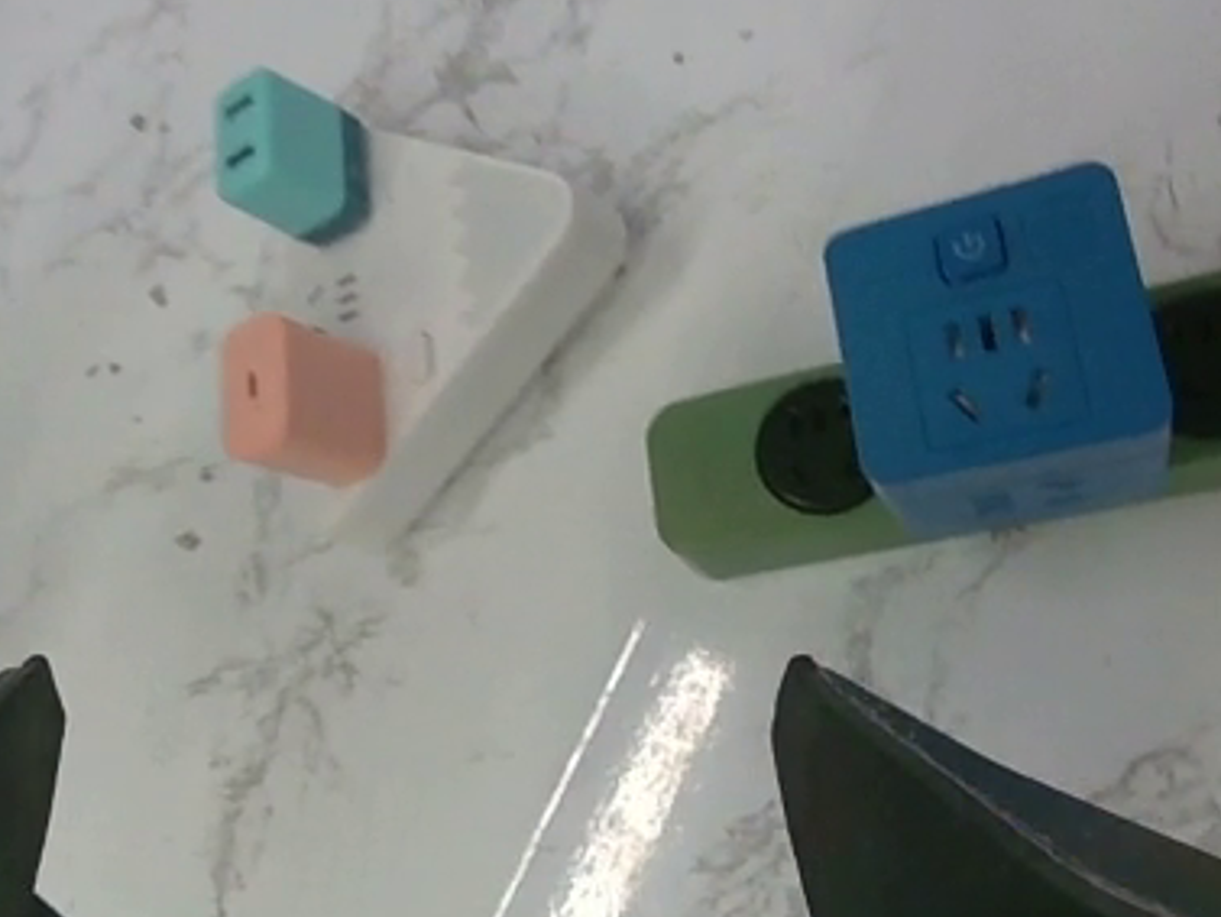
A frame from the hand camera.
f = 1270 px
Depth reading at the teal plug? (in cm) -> 38.5 centimetres.
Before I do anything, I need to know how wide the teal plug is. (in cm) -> 5.3 centimetres.
